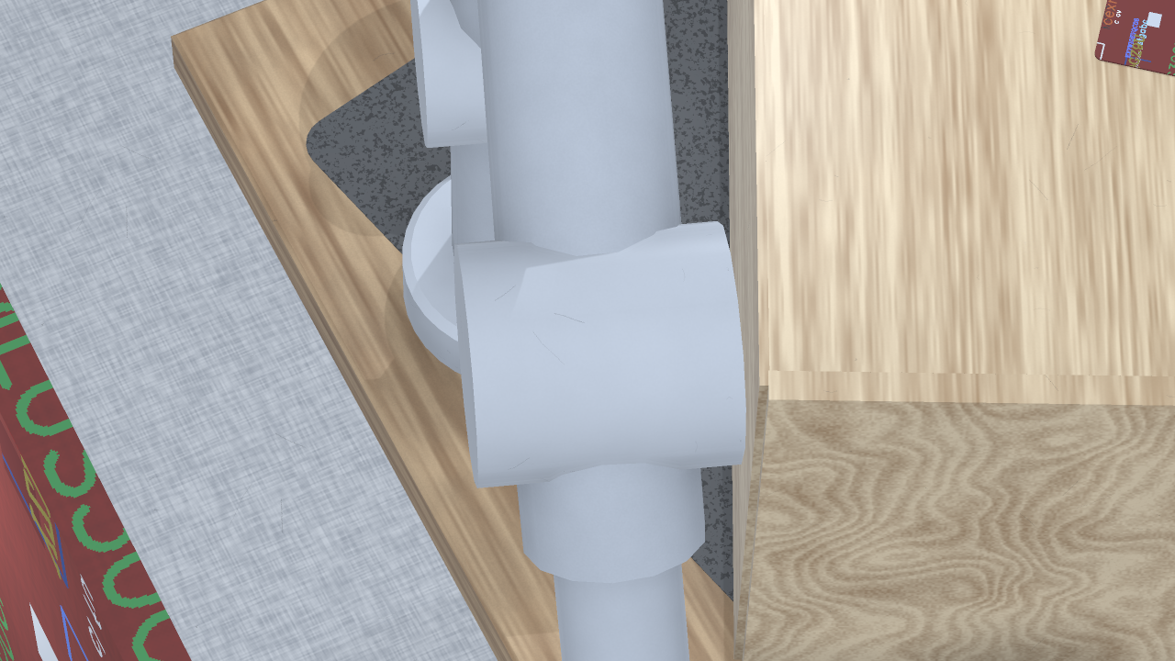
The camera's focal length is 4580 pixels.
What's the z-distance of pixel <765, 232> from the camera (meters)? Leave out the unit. 1.82
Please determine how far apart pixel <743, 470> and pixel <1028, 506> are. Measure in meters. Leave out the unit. 0.13
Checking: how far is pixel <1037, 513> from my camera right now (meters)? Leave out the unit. 1.85
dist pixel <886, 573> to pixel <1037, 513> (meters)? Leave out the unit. 0.08
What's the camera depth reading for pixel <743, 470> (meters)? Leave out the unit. 1.91
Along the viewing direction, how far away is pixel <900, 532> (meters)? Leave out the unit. 1.86
